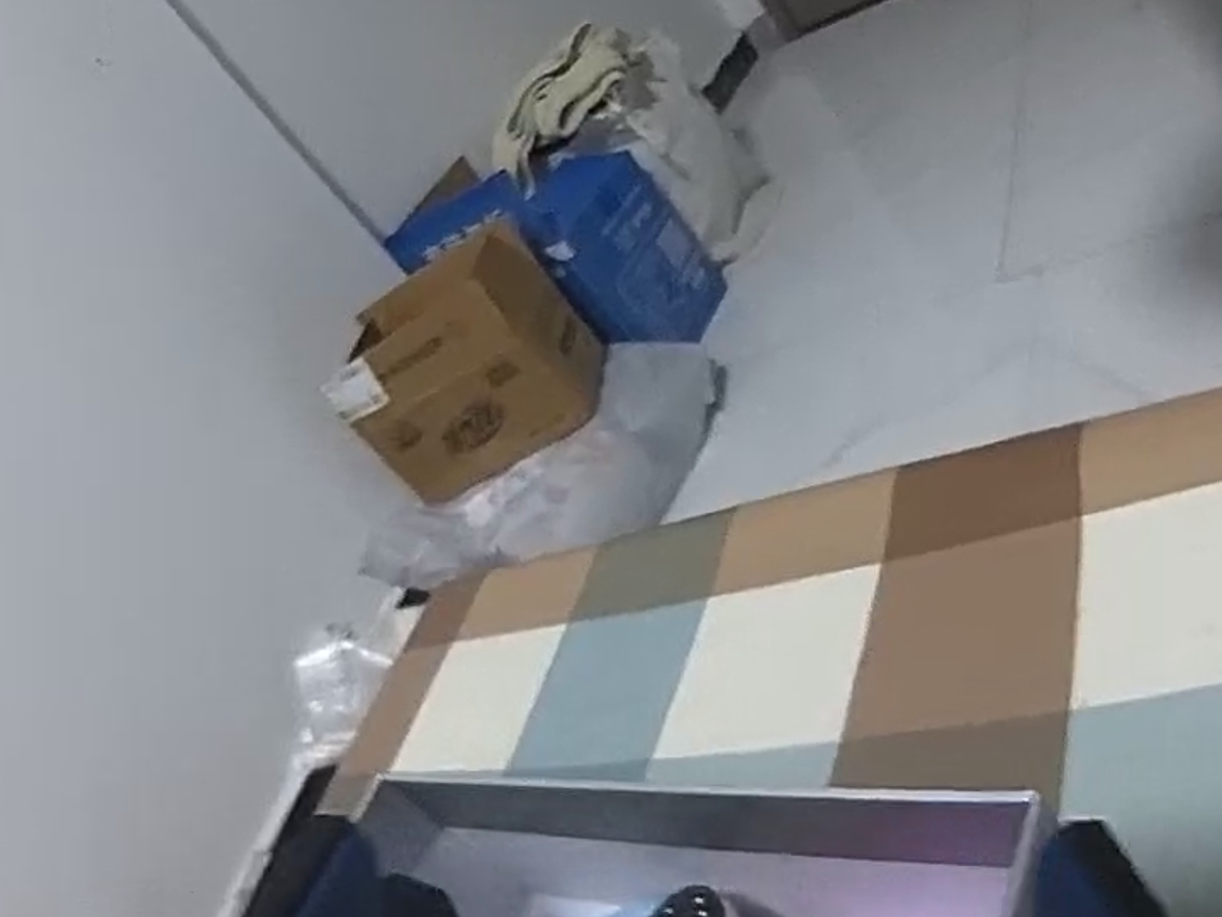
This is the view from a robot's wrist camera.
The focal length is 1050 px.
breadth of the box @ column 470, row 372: 29 cm.
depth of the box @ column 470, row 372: 117 cm.
